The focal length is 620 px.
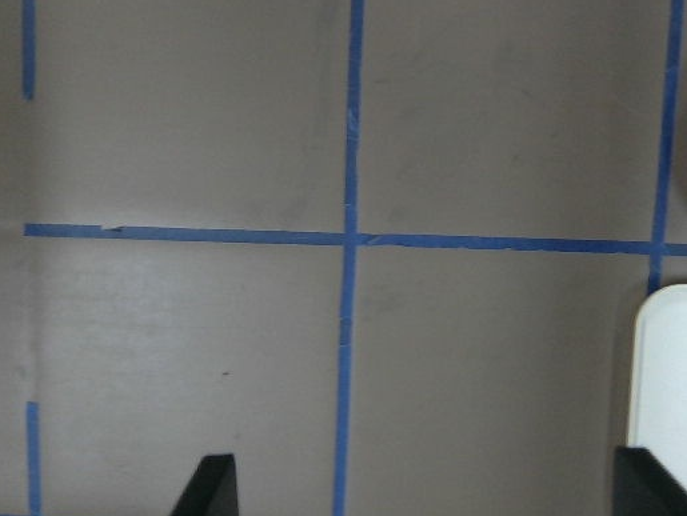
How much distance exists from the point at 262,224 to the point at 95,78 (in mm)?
164

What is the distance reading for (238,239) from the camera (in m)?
0.48

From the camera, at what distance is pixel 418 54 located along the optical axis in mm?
455

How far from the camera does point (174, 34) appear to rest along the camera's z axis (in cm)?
46.1

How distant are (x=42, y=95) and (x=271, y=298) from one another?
229 mm

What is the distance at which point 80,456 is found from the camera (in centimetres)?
51.2

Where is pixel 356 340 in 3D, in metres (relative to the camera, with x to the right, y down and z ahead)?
(0.011, 0.065, 0.488)

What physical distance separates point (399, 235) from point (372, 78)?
0.393 ft

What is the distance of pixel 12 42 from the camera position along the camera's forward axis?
467 mm

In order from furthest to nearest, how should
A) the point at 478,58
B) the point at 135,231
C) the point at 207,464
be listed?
the point at 135,231 > the point at 478,58 > the point at 207,464

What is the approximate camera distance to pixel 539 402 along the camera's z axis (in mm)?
488

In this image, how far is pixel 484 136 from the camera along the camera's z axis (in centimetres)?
46.1

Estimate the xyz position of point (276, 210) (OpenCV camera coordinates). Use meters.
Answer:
(-0.051, -0.037, 0.476)

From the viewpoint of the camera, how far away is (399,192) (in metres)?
0.47

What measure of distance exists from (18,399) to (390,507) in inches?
12.15

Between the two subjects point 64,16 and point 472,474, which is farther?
point 472,474

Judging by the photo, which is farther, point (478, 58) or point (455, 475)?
point (455, 475)

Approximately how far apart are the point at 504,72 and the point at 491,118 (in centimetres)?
3.5

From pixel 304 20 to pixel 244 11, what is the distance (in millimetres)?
45

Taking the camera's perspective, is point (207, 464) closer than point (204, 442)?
Yes

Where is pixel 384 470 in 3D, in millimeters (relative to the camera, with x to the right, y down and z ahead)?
(33, 170, 502)

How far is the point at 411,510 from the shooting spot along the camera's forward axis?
506mm

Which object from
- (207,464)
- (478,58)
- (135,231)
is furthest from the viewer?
(135,231)
